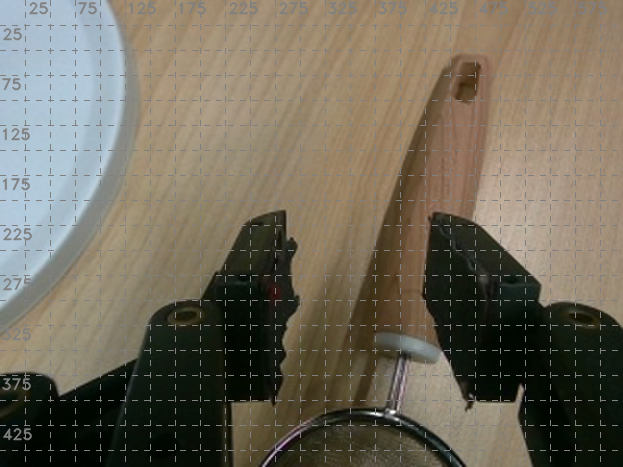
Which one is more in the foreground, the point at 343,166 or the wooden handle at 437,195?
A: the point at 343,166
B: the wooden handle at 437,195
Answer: B
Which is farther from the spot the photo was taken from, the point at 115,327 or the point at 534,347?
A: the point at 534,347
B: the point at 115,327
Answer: B
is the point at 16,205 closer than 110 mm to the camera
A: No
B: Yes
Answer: A
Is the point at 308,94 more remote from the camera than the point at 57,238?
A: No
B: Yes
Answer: B
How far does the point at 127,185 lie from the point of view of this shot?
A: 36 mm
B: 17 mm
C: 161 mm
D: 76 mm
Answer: C
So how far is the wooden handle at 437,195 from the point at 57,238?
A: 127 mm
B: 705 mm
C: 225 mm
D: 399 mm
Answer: A
